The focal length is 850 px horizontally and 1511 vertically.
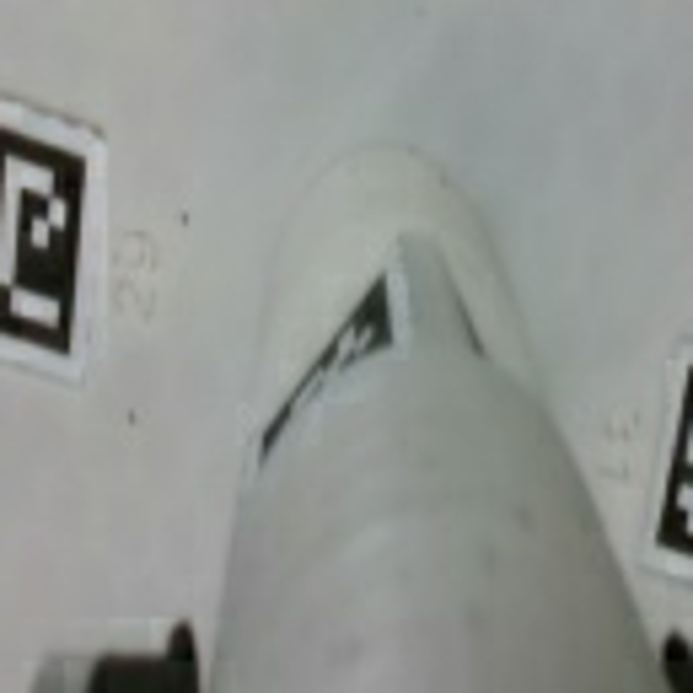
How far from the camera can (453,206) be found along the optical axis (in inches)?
5.34

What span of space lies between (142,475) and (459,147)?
63 mm

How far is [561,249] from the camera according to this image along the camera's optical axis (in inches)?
5.59

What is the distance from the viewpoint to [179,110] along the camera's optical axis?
5.40 inches

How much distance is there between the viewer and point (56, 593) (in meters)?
0.153

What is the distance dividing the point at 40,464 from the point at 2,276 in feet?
0.064

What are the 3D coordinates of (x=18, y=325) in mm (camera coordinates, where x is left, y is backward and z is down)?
(54, -143, -2)

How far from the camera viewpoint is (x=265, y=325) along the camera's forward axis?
13.9cm

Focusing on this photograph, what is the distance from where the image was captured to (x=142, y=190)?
0.458 ft

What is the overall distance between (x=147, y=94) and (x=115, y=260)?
1.7 cm

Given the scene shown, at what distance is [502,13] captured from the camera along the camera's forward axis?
13.5cm

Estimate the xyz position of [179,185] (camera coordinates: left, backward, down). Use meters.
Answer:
(0.027, -0.140, -0.015)

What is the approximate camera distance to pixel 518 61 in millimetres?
136

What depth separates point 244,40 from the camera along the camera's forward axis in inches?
5.32

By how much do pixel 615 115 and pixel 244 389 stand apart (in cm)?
6.8

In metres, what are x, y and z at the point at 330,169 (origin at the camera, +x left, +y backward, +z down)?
(0.003, -0.139, -0.016)
